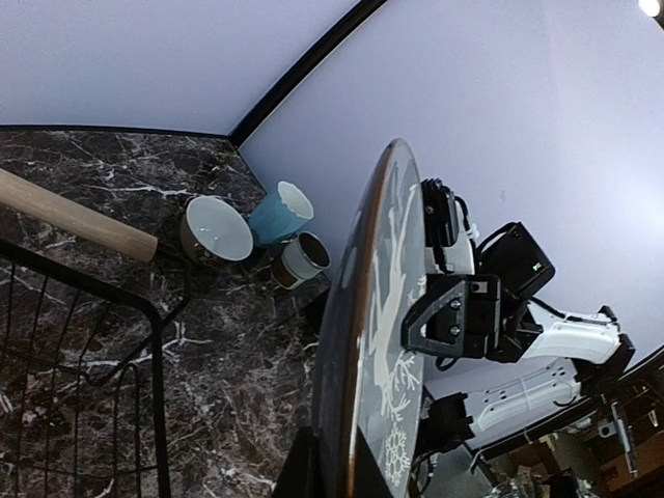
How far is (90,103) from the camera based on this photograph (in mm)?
462

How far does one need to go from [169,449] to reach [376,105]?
2.366ft

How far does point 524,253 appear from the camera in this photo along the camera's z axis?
12.20 inches

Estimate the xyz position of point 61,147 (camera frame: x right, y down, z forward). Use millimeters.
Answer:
(-383, -149, 408)

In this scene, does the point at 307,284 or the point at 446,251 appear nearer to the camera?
the point at 446,251

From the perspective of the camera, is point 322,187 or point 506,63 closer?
point 506,63

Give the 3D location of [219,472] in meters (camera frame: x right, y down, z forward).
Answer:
(-0.115, 0.247, 0.330)

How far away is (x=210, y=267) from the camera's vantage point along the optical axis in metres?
0.521

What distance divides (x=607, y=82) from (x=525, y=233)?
0.521 m

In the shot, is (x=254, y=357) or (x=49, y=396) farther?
(x=254, y=357)

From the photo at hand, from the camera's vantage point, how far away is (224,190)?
2.191 feet

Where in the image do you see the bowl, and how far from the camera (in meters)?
(216, 230), 0.530 meters

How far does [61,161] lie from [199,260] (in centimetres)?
25.5

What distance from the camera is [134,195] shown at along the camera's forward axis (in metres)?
0.480

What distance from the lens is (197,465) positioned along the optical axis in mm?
319

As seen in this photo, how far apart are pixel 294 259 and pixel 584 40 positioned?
0.732 m

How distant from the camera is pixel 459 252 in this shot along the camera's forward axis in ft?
0.919

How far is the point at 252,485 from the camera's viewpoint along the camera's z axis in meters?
0.348
